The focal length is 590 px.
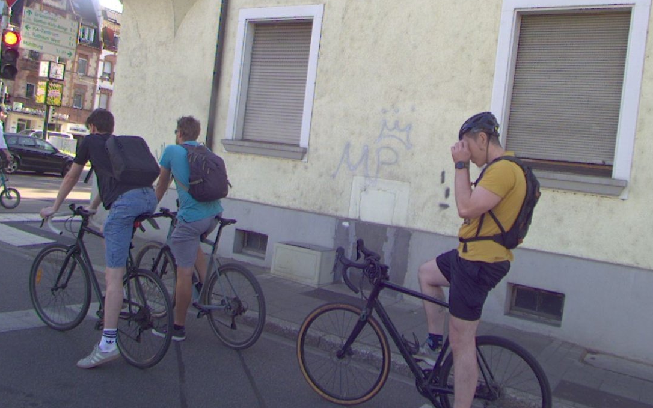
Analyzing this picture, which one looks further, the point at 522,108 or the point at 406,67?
the point at 406,67

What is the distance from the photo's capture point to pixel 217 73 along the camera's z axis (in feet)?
29.3

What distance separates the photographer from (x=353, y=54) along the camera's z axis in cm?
775

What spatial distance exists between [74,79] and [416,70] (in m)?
64.6

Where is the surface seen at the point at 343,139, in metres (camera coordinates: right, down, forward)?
(0.22, -0.82, 7.85)

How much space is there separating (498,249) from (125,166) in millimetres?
2583

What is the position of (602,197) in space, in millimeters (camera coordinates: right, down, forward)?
(2887, -67, 6121)

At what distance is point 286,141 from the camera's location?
8.53 m

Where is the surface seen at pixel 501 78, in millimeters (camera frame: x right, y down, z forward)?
(2004, -1380, 6679)

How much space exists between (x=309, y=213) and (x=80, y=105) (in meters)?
64.7

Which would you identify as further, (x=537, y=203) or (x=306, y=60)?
(x=306, y=60)

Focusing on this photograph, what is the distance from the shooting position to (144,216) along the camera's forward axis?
4.32 m

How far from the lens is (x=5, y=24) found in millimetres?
57357

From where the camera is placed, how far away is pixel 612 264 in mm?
6050

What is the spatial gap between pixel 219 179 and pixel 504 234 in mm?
2520

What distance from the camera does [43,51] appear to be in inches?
421

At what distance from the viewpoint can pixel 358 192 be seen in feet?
25.3

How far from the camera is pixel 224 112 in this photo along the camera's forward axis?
8.98 m

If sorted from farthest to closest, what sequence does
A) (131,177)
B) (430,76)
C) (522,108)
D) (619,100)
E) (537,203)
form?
(430,76), (522,108), (619,100), (131,177), (537,203)

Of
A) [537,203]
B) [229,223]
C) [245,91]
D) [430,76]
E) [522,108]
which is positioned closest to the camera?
[537,203]

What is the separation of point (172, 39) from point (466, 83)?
16.7 ft

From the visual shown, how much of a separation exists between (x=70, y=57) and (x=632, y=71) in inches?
375

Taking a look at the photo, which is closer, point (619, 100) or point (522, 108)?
point (619, 100)
